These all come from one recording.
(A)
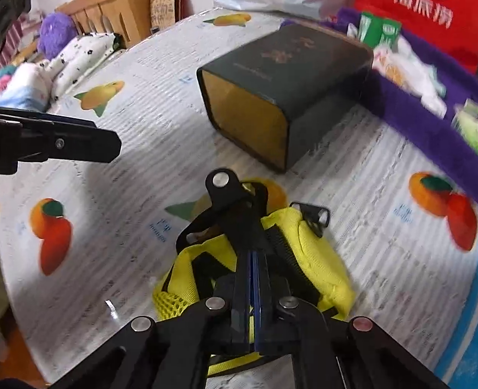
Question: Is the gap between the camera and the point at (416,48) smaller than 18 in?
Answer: yes

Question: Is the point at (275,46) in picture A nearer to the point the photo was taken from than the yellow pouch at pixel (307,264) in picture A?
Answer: no

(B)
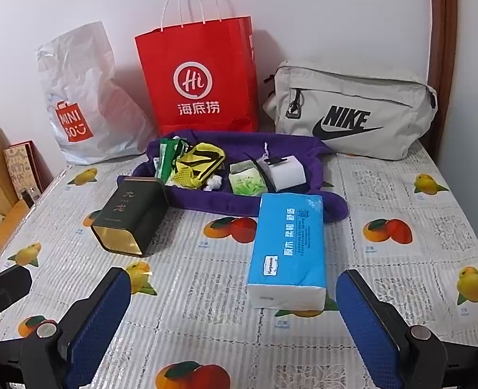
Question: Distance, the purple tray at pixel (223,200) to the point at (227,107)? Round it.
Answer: In the real scene, the purple tray at pixel (223,200) and the point at (227,107) are separated by 9 in, point to point.

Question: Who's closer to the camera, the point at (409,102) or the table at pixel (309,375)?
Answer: Of the point at (409,102) and the table at pixel (309,375), nearest the camera position is the table at pixel (309,375).

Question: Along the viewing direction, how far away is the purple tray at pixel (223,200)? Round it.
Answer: The depth of the purple tray at pixel (223,200) is 18 in.

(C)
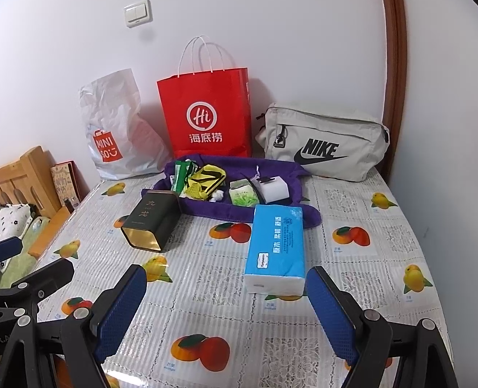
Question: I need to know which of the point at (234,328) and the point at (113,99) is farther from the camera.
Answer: Looking at the point at (234,328) and the point at (113,99), the one further back is the point at (113,99).

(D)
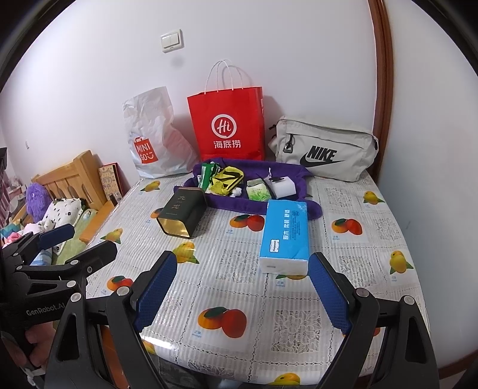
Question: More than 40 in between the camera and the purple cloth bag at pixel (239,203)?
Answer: no

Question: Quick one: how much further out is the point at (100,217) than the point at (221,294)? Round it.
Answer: The difference in camera distance, the point at (100,217) minus the point at (221,294), is 20 in.

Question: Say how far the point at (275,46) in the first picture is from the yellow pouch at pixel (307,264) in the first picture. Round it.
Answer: The real-world distance between the point at (275,46) in the first picture and the yellow pouch at pixel (307,264) in the first picture is approximately 6 in.

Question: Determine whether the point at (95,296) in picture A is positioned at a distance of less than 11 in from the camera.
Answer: yes

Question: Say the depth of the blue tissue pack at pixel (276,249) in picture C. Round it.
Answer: The depth of the blue tissue pack at pixel (276,249) in picture C is 13 in.

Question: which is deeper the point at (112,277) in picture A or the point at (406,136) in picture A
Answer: From the camera's viewpoint, the farther of the point at (112,277) in picture A and the point at (406,136) in picture A is the point at (406,136) in picture A.

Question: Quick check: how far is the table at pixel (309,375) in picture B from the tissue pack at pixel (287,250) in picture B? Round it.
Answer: The distance separating the table at pixel (309,375) in picture B and the tissue pack at pixel (287,250) in picture B is roughly 6 in.

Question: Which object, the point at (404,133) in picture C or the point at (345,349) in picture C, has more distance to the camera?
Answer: Of the point at (404,133) in picture C and the point at (345,349) in picture C, the one farther from the camera is the point at (404,133) in picture C.

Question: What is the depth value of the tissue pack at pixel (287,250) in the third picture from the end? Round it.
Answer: The distance between the lens and the tissue pack at pixel (287,250) in the third picture from the end is 13 in.

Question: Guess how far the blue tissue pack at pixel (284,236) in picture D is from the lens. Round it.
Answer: The blue tissue pack at pixel (284,236) in picture D is at a depth of 13 in.

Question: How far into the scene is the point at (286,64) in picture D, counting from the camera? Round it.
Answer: Measured from the camera, the point at (286,64) in picture D is 20 in away.

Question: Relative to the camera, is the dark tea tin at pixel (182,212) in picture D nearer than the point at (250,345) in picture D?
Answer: no

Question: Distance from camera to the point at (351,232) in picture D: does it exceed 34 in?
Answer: no

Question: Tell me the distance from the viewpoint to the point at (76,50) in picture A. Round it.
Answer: The depth of the point at (76,50) in picture A is 35 in.

